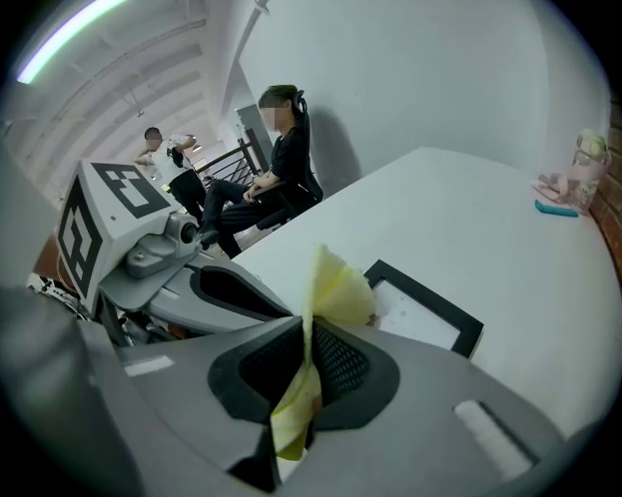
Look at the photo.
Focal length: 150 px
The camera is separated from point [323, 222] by 251 mm.
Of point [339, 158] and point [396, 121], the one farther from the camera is point [339, 158].
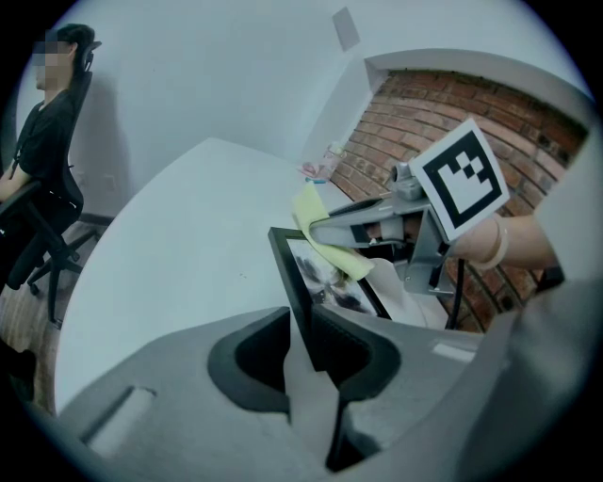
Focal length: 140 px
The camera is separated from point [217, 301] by 93 mm.
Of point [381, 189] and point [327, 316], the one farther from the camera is point [381, 189].
